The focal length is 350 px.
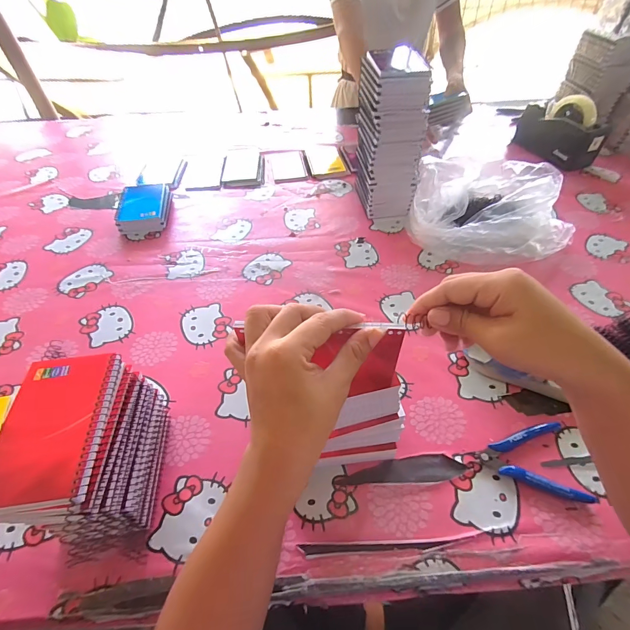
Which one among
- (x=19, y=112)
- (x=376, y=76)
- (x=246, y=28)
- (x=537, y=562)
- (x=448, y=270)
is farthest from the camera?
(x=19, y=112)

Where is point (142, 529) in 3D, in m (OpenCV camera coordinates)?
(-0.175, 0.218, 0.354)

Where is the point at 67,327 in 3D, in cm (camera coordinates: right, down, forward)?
(-38.7, 2.0, 54.4)

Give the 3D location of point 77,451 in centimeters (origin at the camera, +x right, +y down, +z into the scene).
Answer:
(-19.1, 11.0, 28.0)

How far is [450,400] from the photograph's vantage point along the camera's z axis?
45.6 centimetres

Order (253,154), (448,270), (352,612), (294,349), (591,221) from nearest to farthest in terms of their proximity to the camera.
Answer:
(294,349)
(352,612)
(448,270)
(591,221)
(253,154)

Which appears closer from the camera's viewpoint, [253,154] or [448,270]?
[448,270]

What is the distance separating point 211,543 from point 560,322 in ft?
0.89

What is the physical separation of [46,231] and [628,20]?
144.0 centimetres

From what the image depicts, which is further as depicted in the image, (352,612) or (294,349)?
(352,612)

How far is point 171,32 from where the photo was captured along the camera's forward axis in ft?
4.76

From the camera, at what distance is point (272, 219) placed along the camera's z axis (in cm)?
72.6

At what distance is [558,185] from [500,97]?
1.26 m

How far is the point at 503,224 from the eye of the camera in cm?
61.0

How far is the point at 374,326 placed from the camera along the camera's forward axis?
0.26 m

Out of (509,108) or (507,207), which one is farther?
(509,108)

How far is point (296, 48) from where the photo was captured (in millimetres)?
1472

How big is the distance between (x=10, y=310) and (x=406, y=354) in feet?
2.09

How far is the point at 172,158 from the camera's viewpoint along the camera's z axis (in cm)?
90.4

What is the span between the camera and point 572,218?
71.9 cm

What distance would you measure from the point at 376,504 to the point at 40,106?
1700 mm

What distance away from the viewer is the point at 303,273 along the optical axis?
61.9 cm

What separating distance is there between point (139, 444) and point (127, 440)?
0.03 metres
